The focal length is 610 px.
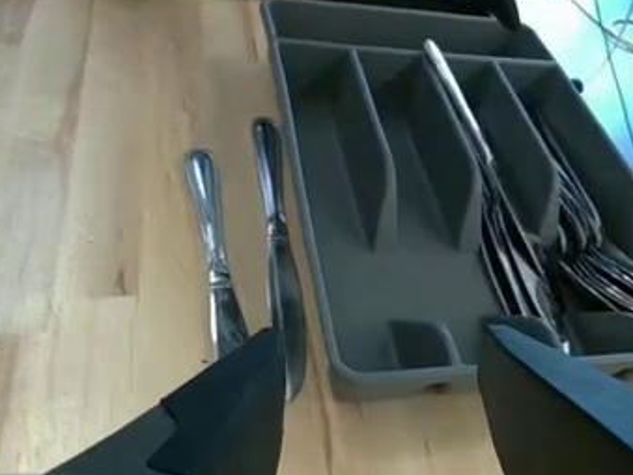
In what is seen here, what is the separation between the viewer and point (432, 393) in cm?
31.8

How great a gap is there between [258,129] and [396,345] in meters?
0.189

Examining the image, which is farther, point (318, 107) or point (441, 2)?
point (441, 2)

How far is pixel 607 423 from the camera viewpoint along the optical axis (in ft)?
0.221

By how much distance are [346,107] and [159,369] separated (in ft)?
0.754

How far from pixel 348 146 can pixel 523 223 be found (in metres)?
0.133

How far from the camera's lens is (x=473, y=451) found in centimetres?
30.5

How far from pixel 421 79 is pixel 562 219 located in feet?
0.479

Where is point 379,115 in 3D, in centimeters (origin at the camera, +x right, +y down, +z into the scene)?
(4.9, -9.4, 46.8)

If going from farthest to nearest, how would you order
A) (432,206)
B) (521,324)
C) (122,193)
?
(432,206) > (122,193) > (521,324)

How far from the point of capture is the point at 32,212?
35.4 cm

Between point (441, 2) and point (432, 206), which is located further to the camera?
point (441, 2)

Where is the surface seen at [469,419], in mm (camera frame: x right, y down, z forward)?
(81, 97, 316)

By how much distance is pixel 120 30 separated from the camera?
1.608ft

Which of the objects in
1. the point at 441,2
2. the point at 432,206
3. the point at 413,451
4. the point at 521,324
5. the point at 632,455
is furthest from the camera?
the point at 441,2

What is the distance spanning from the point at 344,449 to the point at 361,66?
28.1cm

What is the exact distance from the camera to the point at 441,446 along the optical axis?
30.4 centimetres

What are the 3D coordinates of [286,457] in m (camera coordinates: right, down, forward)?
(-0.014, 0.105, 0.287)

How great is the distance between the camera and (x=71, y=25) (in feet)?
1.586

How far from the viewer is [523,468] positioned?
0.283 feet

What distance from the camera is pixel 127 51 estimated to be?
473mm

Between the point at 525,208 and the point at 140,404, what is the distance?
28.1cm

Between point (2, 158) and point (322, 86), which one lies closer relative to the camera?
point (2, 158)
